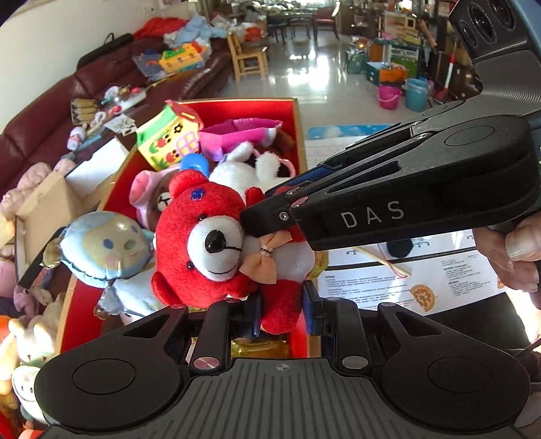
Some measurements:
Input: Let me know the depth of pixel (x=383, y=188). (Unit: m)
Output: 0.066 meters
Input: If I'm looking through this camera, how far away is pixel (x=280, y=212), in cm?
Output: 12.3 centimeters
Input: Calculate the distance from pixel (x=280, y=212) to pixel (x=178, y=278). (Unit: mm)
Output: 71 millimeters
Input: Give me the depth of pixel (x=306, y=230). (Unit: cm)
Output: 9.2 centimeters
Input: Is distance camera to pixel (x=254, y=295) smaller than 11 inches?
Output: yes
